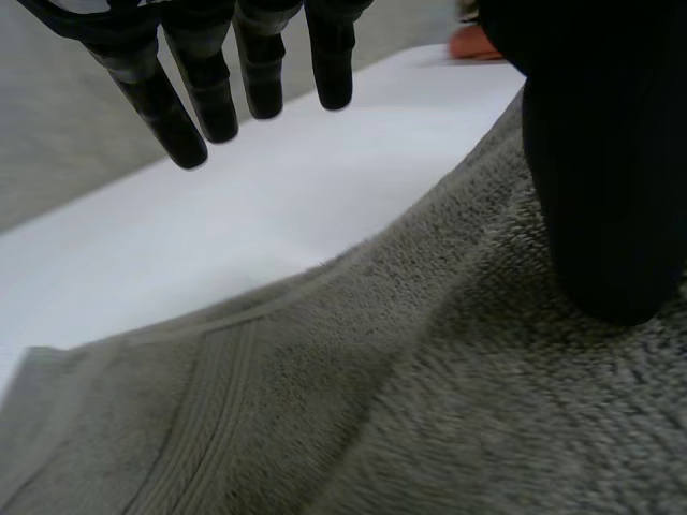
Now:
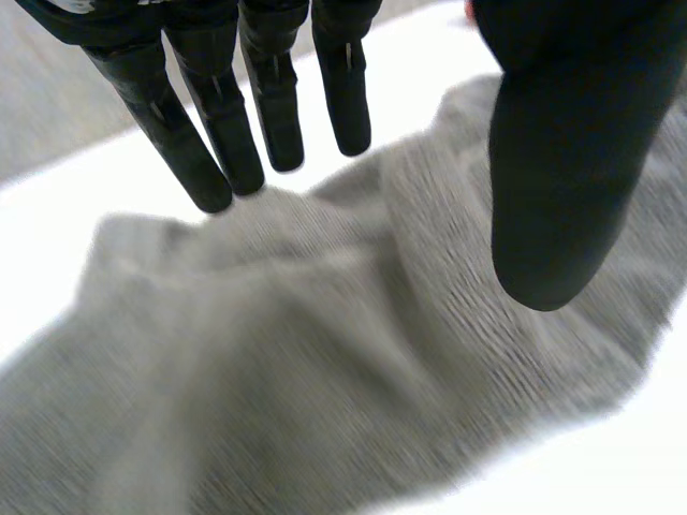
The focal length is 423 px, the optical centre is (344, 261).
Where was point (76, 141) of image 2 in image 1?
[9, 215]
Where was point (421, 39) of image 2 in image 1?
[406, 79]
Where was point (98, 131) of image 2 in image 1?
[38, 202]
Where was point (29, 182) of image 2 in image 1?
out of view
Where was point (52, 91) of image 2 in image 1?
out of view
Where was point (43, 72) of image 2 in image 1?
out of view
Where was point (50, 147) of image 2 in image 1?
out of view
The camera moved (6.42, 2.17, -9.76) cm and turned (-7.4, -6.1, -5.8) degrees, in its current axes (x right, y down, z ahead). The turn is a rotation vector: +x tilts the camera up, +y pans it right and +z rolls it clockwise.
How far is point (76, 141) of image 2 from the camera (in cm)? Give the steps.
Match in image 1: (9, 215)
Lens distortion: small
Corrected for the turn = (9, 215) rotated by (7.4, 6.1, 5.8) degrees = (78, 134)
Shift in y = 134 - 141 = -7 px, too small to triangulate
Estimated depth ≈ 59.4 cm
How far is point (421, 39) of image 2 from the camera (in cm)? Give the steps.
Match in image 1: (406, 79)
Lens distortion: small
Corrected for the turn = (406, 79) rotated by (7.4, 6.1, 5.8) degrees = (482, 15)
Shift in x = 482 - 421 = 61 px
Pixels from centre = 482 - 344 = 138 px
Depth = (focal length * move right - pixels from centre * move ahead) / shift = (423 * 6.42 - 138 * (-9.76)) / 61 = (2715.66 - (-1346.88)) / 61 = 4062.54 / 61 = 66.6 cm
